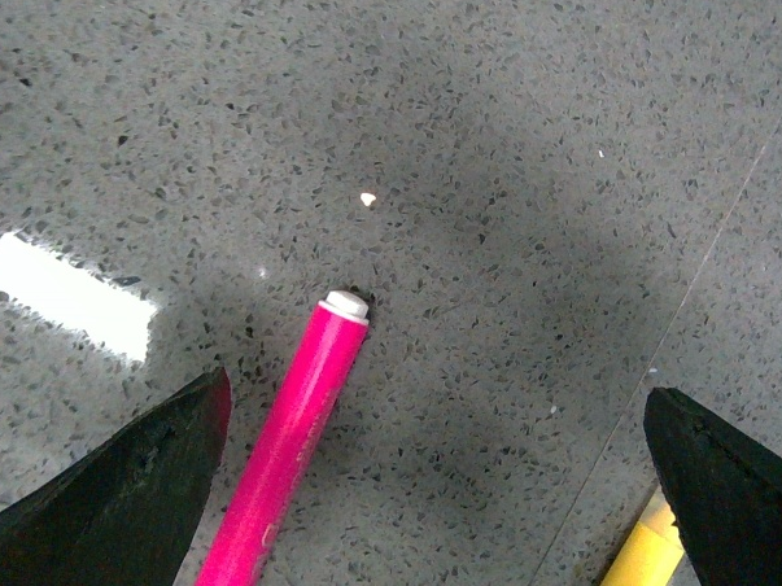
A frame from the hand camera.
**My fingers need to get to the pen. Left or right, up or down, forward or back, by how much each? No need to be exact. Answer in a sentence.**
Reaching the pen means the fingers travel 35 mm left, 33 mm down and 16 mm forward.

